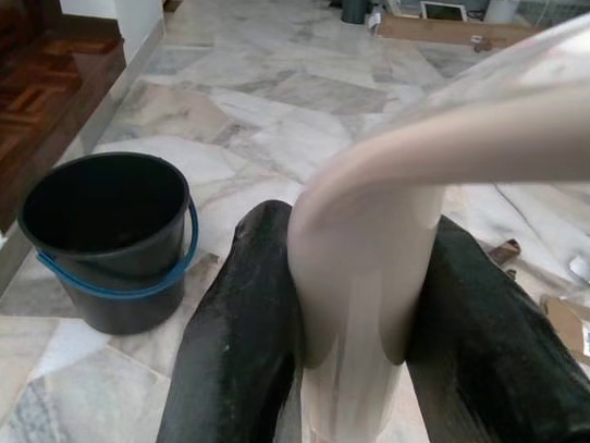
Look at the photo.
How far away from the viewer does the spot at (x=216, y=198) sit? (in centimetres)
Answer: 123.1 centimetres
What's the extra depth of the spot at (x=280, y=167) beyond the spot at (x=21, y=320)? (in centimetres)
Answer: 48.0 centimetres
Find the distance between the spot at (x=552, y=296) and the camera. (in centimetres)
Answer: 105.9 centimetres
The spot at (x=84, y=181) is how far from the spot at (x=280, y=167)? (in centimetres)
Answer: 62.9 centimetres
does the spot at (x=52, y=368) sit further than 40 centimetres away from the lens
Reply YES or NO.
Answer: YES
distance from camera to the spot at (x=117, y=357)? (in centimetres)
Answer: 85.1 centimetres
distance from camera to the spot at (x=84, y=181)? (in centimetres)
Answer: 87.3 centimetres
